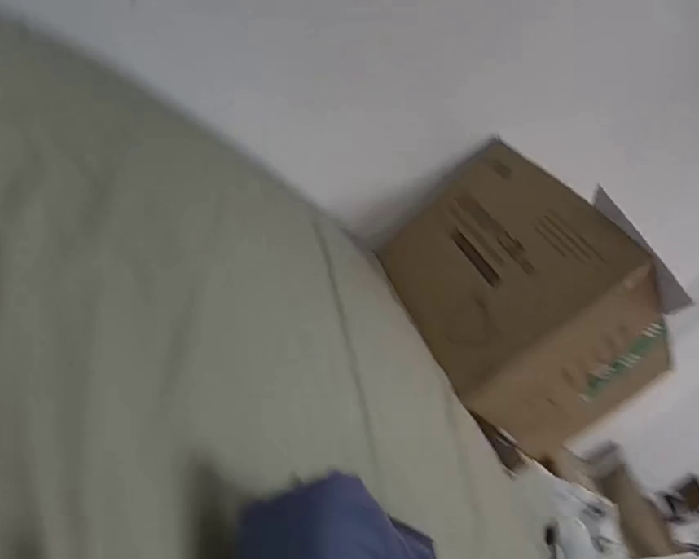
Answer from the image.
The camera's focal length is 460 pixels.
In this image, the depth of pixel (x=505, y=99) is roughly 1.208 metres.
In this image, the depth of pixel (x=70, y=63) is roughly 0.658 metres.
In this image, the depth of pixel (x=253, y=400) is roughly 0.334 metres.
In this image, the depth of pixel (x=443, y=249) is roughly 1.180 metres.
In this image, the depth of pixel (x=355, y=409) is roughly 0.464 metres.
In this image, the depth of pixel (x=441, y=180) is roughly 1.310 metres.
